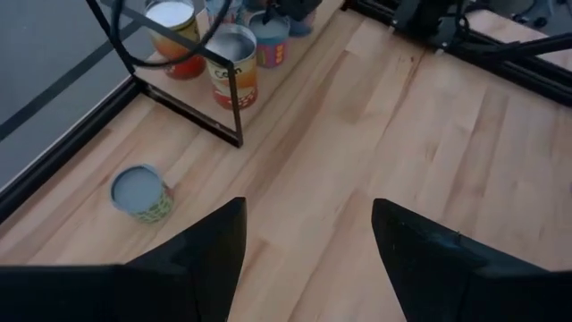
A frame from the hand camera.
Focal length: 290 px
(1) If a curtain were drawn across the photo starting from the left edge, would the light wooden board at 394,124 be hidden before the centre is?
A) no
B) yes
Solution: A
(2) Which way does the light wooden board at 394,124 travel if it's shoved outward, away from the photo's middle, right or left?
A) right
B) left
Solution: A
